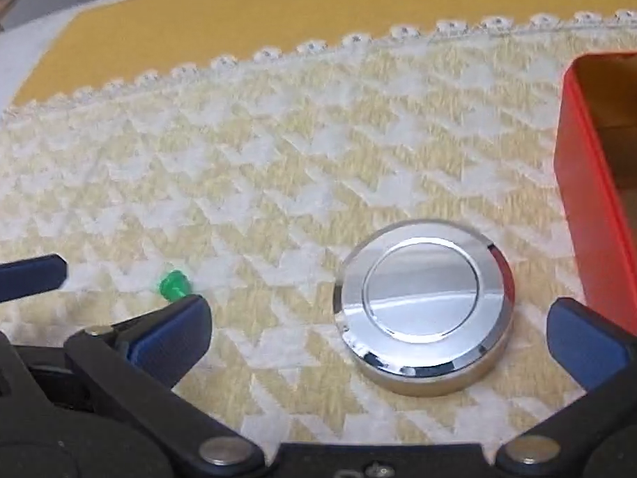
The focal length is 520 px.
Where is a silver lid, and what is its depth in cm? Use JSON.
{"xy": [425, 294], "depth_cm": 20.6}
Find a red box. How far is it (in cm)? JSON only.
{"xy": [626, 111], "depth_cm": 26.0}
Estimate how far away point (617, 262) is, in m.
0.171
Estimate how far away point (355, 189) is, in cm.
28.2
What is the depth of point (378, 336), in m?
0.198
